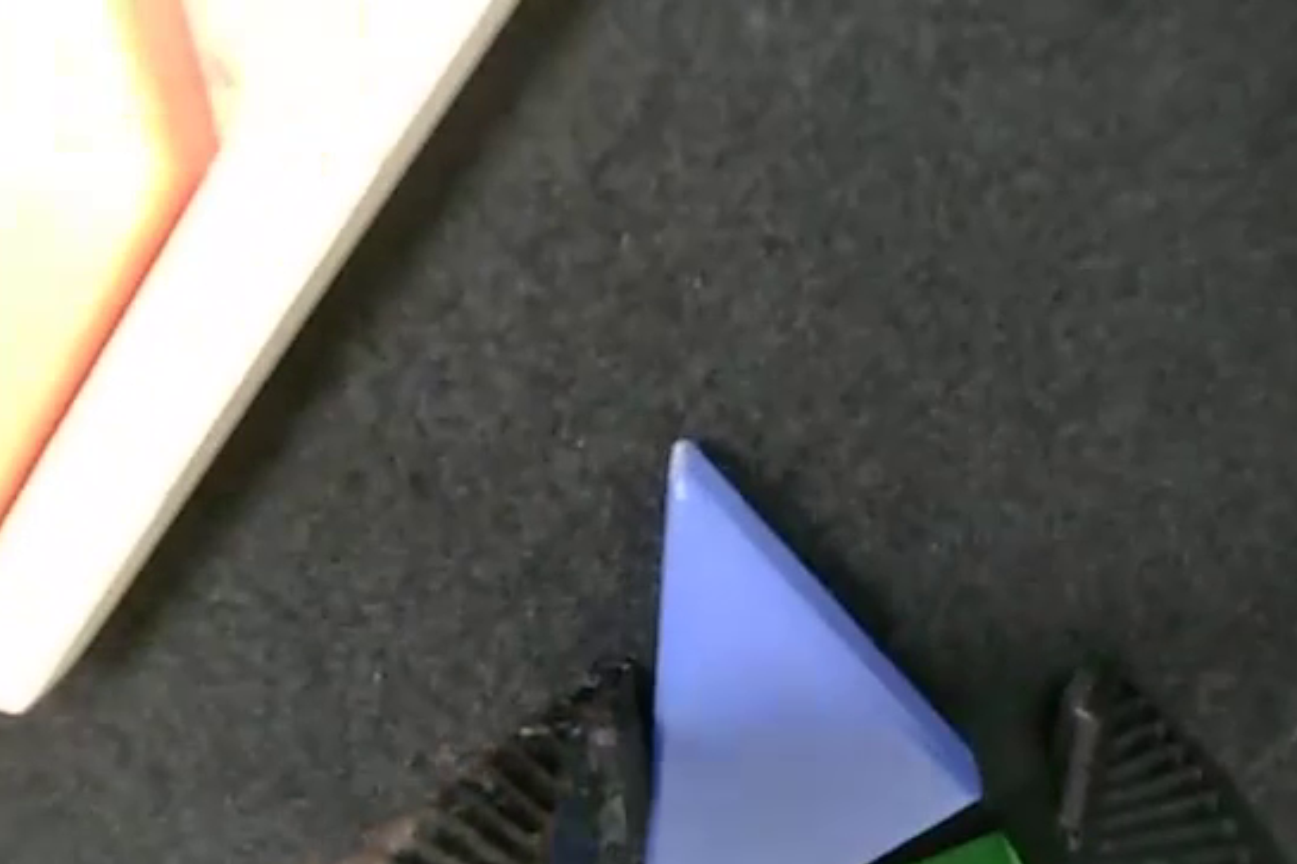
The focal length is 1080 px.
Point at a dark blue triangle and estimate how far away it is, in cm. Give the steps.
Position in the image: (805, 760)
Endpoints: (655, 715), (955, 733)
Apparent span = √((955 − 655)² + (733 − 715)²) = 301 px
Physical span ≈ 3.2 cm
Distance = focal length × physical span ÷ apparent span = 1080 × 3.2 ÷ 301 = 11.5 cm
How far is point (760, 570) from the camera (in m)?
0.103
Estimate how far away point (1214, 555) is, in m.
0.110
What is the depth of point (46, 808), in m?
0.129
